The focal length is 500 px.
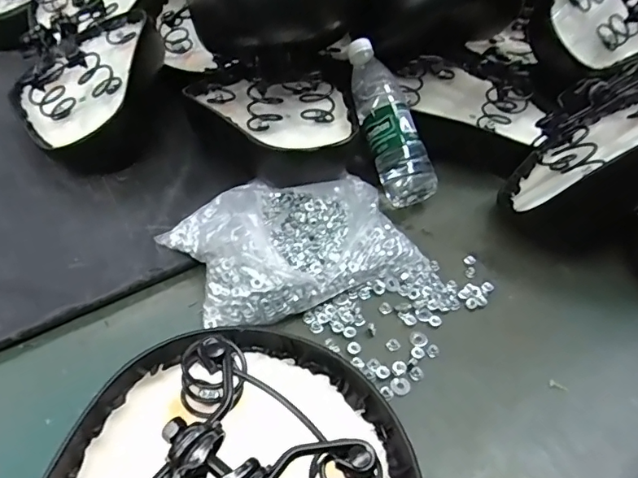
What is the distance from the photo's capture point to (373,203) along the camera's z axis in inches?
22.54

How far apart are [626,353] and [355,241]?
0.28m

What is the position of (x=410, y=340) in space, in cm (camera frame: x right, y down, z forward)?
(8.9, 9.9, 48.3)

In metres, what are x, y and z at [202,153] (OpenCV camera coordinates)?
(-0.156, -0.115, 0.662)

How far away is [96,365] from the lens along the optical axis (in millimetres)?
449

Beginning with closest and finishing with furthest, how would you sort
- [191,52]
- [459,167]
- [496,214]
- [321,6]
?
[321,6] < [496,214] < [459,167] < [191,52]

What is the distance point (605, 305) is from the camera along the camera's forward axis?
0.53 m

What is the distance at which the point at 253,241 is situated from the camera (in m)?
0.47

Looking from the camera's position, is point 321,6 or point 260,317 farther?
point 321,6

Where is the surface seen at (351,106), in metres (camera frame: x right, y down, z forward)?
(0.042, -0.168, 0.628)

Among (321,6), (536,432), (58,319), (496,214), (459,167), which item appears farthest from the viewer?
(459,167)

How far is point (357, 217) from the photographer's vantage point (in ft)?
1.83

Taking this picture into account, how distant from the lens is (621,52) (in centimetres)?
73.9

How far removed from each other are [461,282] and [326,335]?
16.4cm

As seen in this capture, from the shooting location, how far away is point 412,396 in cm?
43.6

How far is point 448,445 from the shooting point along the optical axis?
406mm

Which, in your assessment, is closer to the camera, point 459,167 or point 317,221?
point 317,221

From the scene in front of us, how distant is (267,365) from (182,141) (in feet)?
1.31

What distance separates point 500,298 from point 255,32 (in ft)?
1.28

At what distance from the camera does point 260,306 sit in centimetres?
47.3

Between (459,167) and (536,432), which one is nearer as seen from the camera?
(536,432)

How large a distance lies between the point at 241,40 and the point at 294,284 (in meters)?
0.30

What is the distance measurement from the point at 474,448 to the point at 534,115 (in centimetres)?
50.7
